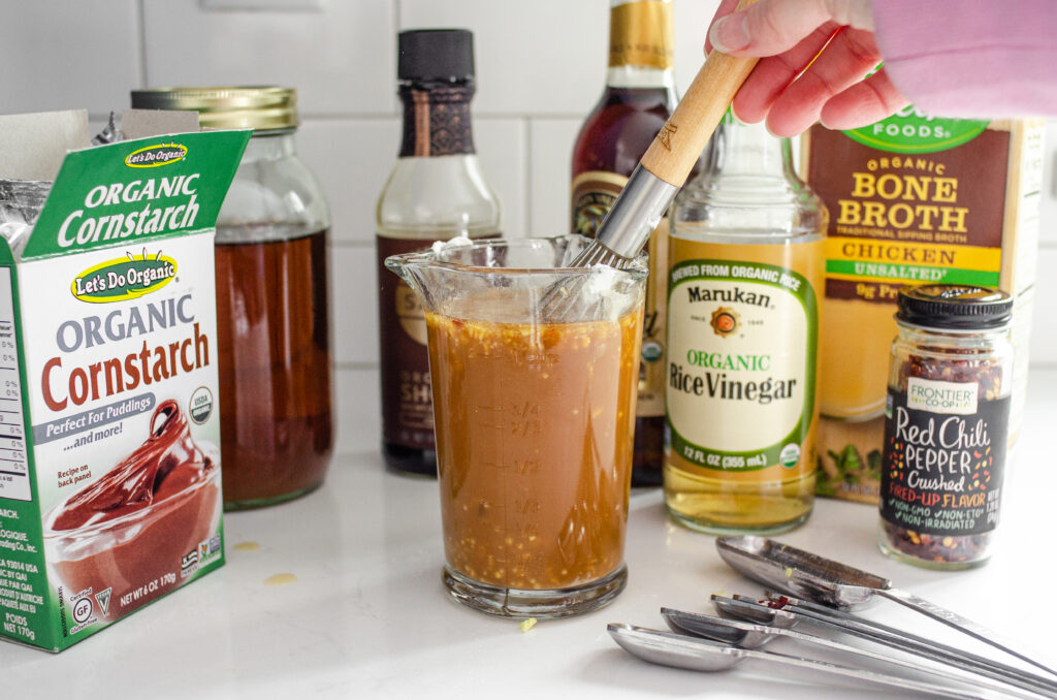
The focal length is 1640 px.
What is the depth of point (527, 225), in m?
0.86
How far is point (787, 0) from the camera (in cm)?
55.0
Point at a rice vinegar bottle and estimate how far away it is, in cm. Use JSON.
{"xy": [743, 338], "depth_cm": 66.0}
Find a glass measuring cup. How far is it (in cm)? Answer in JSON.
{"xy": [532, 420], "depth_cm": 59.0}
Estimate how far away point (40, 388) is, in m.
0.56
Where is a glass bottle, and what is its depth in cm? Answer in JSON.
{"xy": [423, 220], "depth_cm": 72.9}
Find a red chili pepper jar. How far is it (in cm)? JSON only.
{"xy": [946, 426], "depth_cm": 63.3}
